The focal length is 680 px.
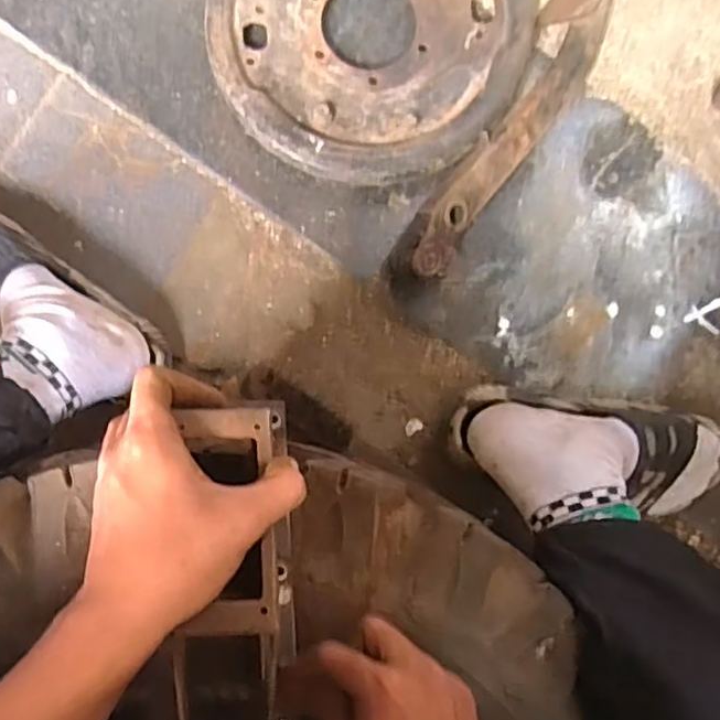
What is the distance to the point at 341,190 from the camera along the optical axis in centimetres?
70.2

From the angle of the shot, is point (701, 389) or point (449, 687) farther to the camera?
point (701, 389)

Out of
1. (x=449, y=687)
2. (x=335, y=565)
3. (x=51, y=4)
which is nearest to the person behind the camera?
(x=449, y=687)

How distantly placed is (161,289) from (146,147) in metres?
0.134

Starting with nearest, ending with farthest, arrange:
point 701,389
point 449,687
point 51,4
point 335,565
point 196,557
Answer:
point 196,557 < point 449,687 < point 335,565 < point 51,4 < point 701,389

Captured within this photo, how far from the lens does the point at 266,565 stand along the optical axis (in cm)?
32.8

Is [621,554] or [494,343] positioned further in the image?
[494,343]

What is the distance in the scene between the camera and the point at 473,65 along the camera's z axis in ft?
2.357

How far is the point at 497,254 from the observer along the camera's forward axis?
728mm

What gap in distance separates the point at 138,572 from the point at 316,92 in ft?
1.734

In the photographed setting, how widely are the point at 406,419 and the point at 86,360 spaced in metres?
0.316

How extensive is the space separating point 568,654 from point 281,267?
0.425 metres

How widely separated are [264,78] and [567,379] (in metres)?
0.403

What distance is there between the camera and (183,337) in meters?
0.660

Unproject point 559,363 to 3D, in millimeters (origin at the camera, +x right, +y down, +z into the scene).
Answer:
(186, 12, 718)

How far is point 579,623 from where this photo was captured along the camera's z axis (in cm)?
49.6

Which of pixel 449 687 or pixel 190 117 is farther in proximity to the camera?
pixel 190 117

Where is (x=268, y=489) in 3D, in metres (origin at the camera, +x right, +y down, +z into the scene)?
(-0.045, 0.063, 0.322)

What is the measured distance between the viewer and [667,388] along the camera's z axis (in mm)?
736

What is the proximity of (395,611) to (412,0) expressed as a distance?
554 mm

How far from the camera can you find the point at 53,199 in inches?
25.72

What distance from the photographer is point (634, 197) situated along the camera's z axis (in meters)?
0.756

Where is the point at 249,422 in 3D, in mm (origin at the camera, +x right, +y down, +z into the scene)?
(-58, 34, 350)
